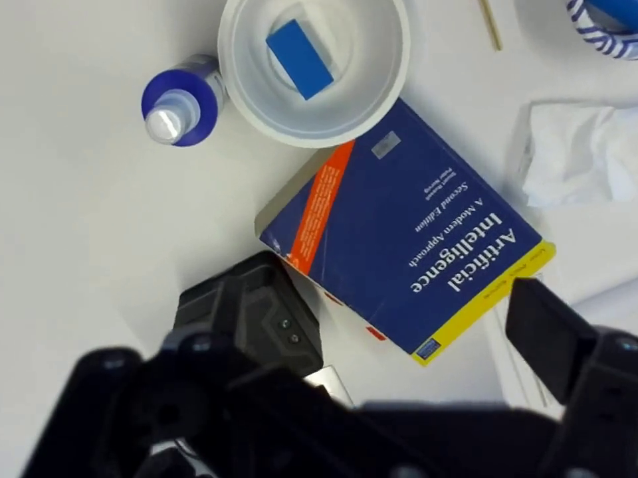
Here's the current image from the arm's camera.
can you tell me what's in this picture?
a white table seen from above with an artificial intelligence textbook, a white bowl holding a blue block, a small bottle and a white tissue or cloth, with black gripper parts along the bottom.

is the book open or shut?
the book is shut.

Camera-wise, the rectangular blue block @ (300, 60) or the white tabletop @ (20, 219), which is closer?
the rectangular blue block

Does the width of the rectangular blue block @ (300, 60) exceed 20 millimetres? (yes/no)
yes

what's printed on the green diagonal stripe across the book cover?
the stripe is orange, not green

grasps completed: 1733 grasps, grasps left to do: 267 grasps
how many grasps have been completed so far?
1733 grasps have been completed.

